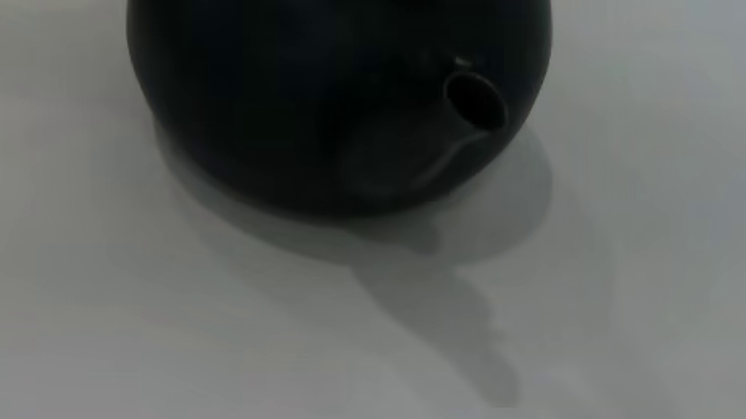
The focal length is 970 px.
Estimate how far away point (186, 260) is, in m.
0.294
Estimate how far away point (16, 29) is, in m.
0.368
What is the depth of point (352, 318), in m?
0.286
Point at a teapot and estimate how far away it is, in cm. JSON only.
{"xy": [342, 49], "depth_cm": 25.5}
